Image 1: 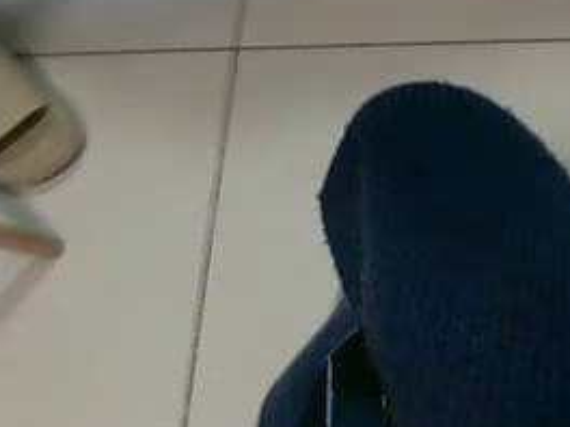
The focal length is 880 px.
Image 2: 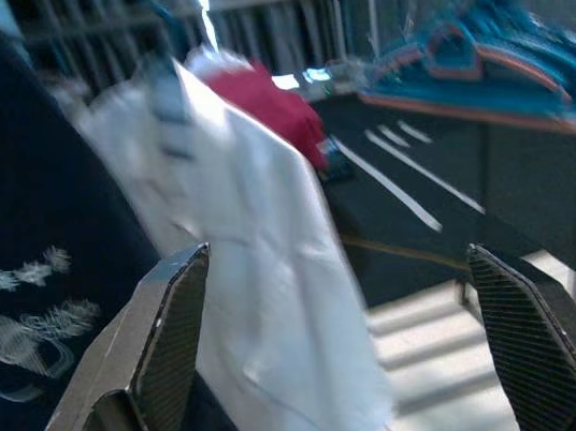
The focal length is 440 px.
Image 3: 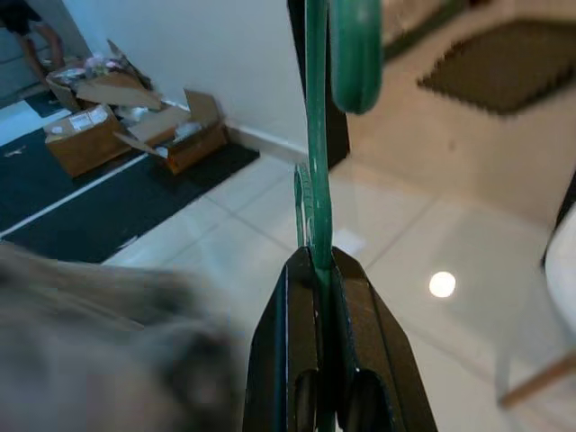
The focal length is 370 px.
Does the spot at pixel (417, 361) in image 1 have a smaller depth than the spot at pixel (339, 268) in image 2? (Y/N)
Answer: Y
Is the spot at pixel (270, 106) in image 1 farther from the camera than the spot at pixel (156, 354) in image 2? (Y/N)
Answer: Y
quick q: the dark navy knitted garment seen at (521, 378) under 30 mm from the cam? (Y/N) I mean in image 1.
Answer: N
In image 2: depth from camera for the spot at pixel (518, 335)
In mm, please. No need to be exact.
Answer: Approx. 85 mm
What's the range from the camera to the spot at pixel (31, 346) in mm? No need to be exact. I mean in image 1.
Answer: Approx. 856 mm
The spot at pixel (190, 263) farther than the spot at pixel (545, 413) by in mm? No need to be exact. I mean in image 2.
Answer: Approx. 20 mm
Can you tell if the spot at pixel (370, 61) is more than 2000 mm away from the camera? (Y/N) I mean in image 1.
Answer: N
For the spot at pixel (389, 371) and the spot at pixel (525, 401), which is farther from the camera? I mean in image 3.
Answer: The spot at pixel (525, 401)
